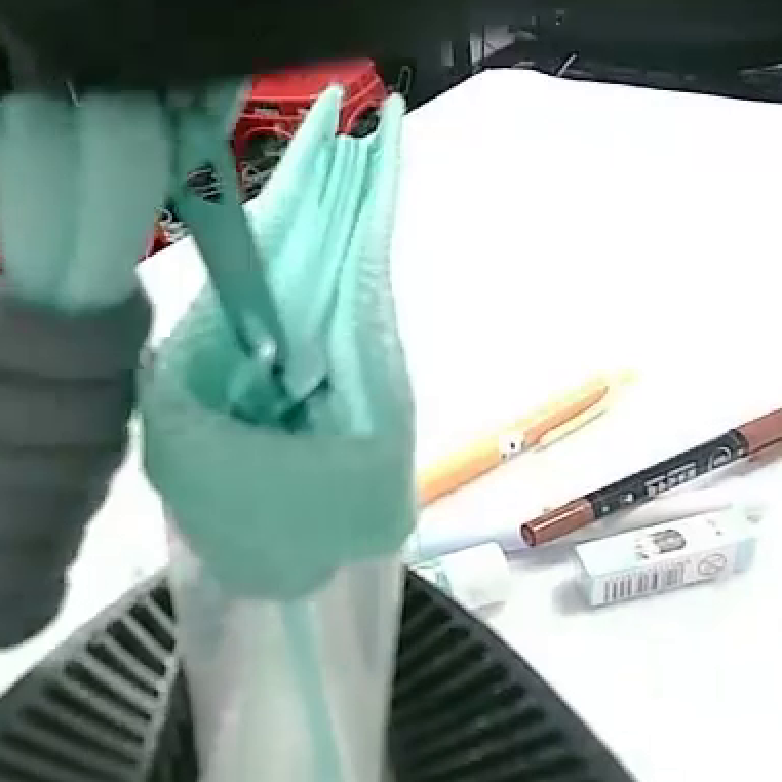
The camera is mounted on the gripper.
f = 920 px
Jaw opening for the small white box at [657, 557]? In millimetres, please. Approx. 21 millimeters.
Give an estimate of the distance between the white tube at [462, 579] and the small white box at [657, 557]. In millimetres, please. Approx. 63 millimeters.
how long is the thing, the small white box at [657, 557]
In millimetres, please. Approx. 59 millimeters.
